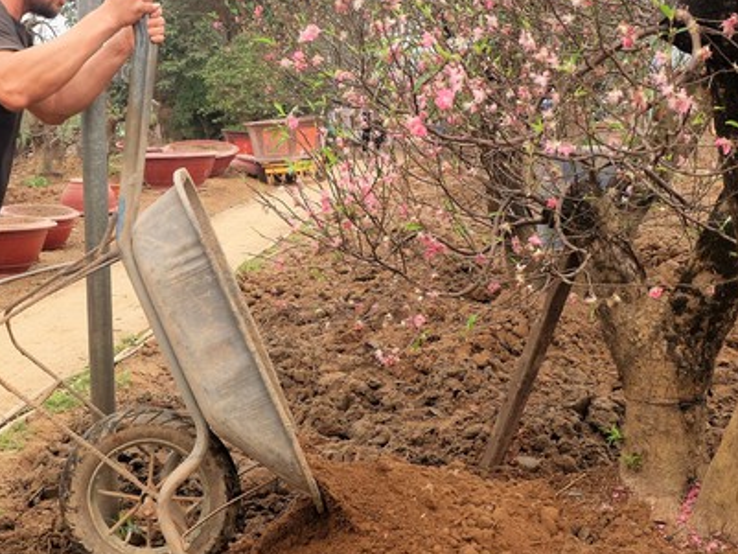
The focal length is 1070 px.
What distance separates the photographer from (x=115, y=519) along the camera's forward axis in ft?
11.0

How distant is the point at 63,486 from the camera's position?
123 inches

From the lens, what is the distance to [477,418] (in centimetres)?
452

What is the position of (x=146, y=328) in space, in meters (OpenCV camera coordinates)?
(-1.45, 0.34, 6.87)

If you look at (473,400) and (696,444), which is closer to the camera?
(696,444)

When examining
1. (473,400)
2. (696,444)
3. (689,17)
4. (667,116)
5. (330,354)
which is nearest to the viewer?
(689,17)

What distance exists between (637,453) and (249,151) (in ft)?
46.0

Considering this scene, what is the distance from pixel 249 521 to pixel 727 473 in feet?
5.09

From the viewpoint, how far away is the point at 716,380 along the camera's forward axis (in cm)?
524

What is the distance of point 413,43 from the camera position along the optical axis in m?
3.88

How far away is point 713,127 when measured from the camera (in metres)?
3.23

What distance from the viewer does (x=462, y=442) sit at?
4.25 m

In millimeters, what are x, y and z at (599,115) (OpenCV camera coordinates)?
(966, -685, 4584)

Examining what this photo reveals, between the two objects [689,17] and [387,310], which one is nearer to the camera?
[689,17]

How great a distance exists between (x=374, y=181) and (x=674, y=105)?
1.31 metres

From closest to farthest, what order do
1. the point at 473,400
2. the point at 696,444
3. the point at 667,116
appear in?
the point at 667,116 → the point at 696,444 → the point at 473,400

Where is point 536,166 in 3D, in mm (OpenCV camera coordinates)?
(558, -371, 3627)

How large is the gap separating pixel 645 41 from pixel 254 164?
40.3 ft

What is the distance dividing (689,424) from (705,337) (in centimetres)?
30

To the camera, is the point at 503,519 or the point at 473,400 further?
the point at 473,400

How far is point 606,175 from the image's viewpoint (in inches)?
156

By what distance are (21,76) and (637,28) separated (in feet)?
5.36

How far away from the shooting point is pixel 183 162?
1324cm
